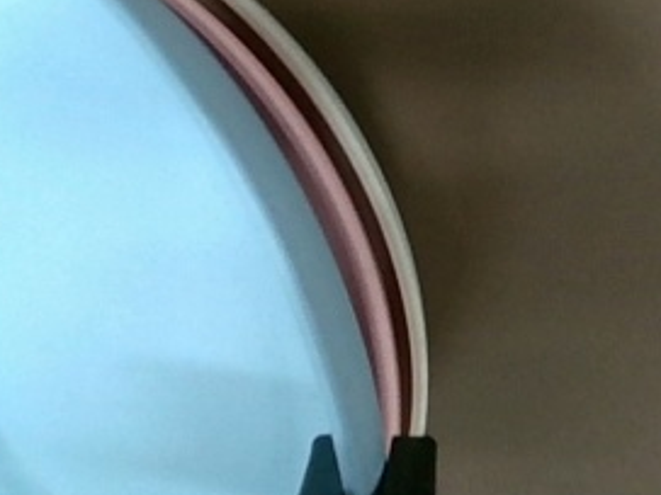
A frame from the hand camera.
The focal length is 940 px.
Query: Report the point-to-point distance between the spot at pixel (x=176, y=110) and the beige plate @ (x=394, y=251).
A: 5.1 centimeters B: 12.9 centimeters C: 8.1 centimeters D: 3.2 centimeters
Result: A
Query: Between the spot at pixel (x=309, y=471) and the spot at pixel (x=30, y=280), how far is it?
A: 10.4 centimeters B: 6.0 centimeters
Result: A
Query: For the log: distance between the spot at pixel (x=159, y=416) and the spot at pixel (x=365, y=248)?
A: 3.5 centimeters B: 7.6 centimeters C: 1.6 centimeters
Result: B
